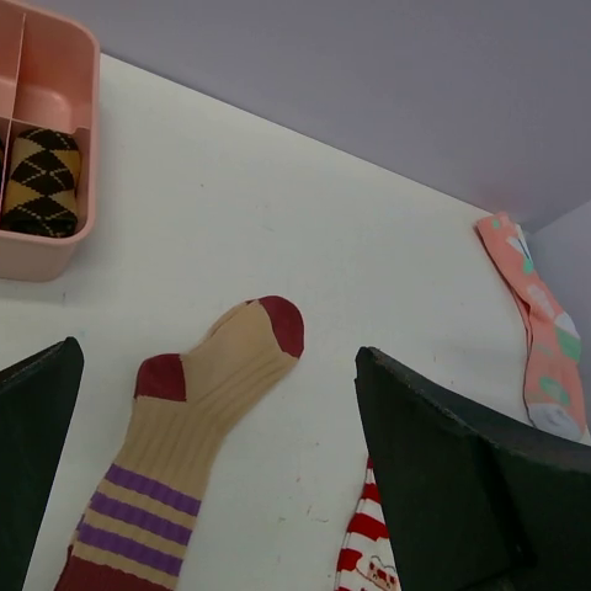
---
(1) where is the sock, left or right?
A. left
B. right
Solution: A
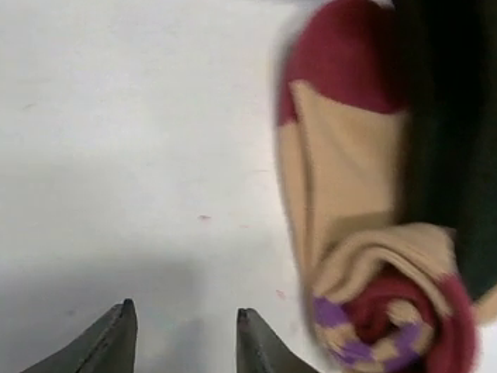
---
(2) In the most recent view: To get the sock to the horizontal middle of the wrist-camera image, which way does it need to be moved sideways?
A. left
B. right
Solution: A
